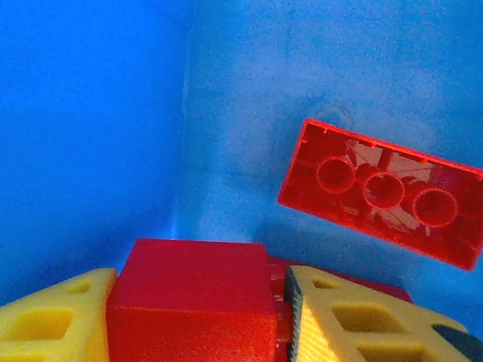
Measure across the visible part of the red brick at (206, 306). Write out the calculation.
Physical size ≈ 3.5 cm
Opposite edges: (107, 306), (278, 306)
Apparent size = 278 - 107 = 171 px
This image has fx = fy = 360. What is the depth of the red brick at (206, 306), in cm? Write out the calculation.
Depth = focal length * physical size / apparent size = 360 * 3.5 / 171 = 7.4 cm
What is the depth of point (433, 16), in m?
0.133
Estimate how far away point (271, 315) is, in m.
0.071
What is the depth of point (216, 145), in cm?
16.0
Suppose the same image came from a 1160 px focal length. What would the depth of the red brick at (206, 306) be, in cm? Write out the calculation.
Depth = focal length * physical size / apparent size = 1160 * 3.5 / 171 = 23.7 cm
